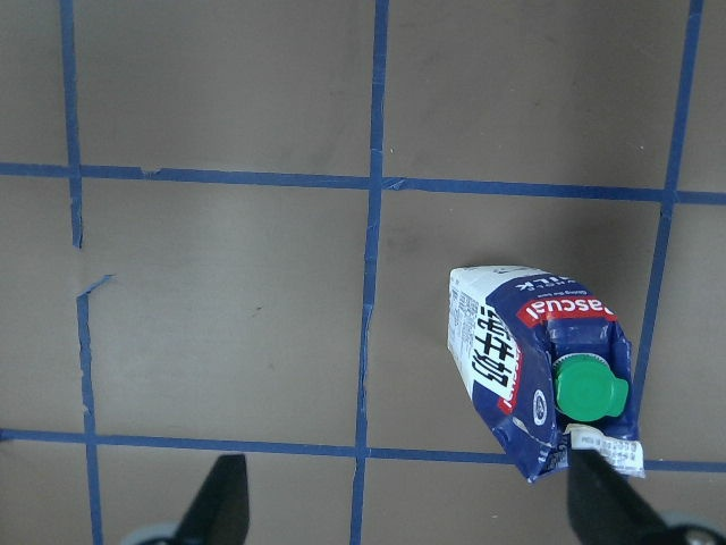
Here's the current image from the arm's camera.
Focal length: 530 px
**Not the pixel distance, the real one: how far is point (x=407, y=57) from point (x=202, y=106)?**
16.5 cm

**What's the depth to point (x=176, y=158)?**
42.4 cm

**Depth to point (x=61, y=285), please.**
44.7 cm

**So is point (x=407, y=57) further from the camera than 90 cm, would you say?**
no

